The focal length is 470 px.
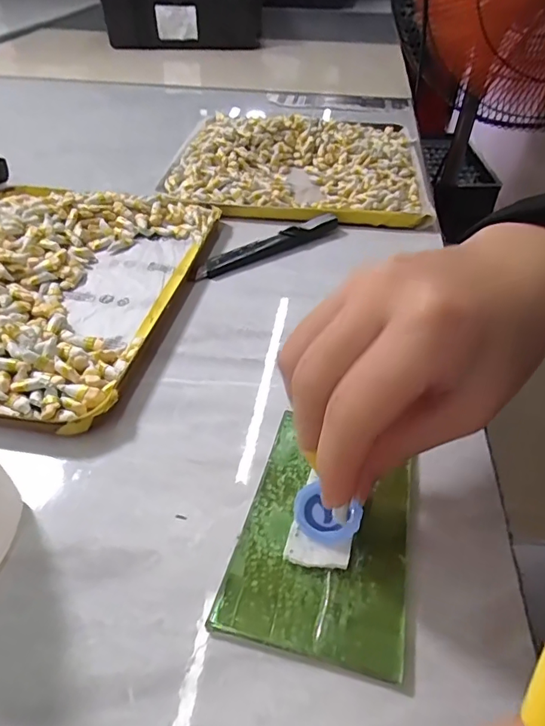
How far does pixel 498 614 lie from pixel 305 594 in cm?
7.2

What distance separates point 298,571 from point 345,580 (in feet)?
0.060

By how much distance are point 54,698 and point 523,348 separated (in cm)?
19.9

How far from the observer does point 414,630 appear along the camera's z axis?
17.2 cm

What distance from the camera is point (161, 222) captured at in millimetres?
375

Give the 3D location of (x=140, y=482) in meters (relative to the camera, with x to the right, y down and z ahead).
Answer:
(-0.060, 0.055, 0.215)

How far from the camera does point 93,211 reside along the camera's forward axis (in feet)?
1.214

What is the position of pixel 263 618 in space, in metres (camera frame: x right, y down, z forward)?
(-0.003, 0.092, 0.171)

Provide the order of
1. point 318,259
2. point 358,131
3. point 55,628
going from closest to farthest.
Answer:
1. point 55,628
2. point 318,259
3. point 358,131

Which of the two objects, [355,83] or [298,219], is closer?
[298,219]

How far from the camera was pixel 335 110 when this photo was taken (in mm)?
637

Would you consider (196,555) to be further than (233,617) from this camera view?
Yes

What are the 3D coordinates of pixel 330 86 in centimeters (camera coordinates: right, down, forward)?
(14.4, -68.5, 117.0)

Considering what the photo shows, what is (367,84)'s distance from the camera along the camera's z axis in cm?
109.9

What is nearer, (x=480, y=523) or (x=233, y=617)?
(x=233, y=617)

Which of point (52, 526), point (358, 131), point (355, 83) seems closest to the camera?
point (52, 526)

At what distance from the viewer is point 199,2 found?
0.787 m

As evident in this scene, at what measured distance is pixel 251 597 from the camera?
6.95 inches

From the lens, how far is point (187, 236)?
0.373 meters

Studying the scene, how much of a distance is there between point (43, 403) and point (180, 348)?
82 millimetres

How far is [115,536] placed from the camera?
7.73 inches

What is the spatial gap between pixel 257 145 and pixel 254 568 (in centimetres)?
41.5

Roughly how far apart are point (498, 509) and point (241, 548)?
0.113m
